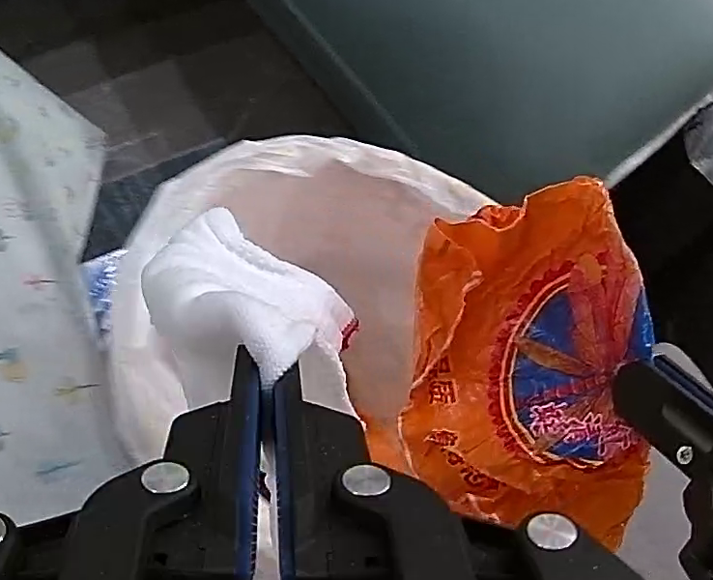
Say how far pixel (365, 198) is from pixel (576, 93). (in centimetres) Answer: 33.2 cm
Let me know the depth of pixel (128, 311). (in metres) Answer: 0.246 m
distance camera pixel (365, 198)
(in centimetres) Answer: 36.8 cm
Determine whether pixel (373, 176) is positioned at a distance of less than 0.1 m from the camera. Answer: no
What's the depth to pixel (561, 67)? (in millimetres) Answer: 568 mm
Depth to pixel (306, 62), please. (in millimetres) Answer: 691 mm
